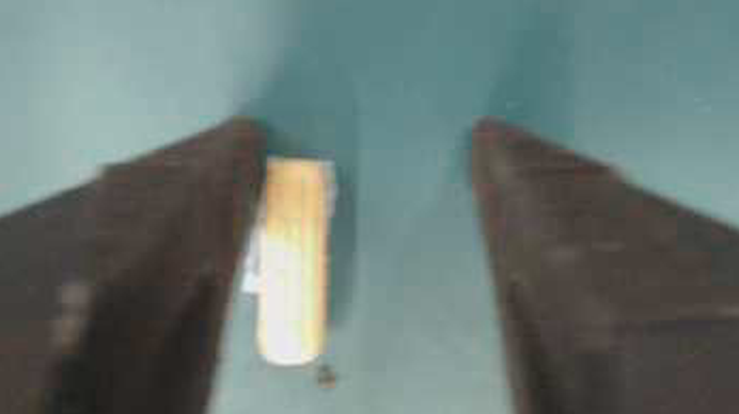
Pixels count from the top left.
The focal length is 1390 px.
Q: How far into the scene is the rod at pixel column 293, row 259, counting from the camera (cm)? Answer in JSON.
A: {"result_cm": 15.3}
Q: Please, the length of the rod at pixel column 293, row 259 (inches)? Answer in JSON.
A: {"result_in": 0.9}
